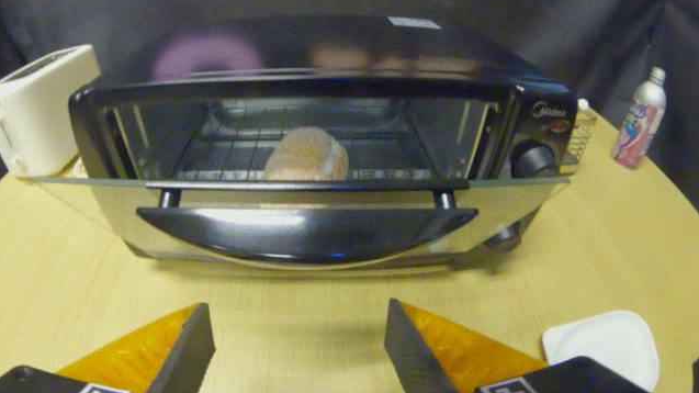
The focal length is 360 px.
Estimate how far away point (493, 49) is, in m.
0.252
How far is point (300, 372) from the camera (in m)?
0.225
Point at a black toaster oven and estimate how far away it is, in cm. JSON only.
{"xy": [450, 122], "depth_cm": 28.1}
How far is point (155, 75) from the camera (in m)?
0.198
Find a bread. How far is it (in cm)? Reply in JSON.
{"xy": [308, 158], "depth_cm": 25.9}
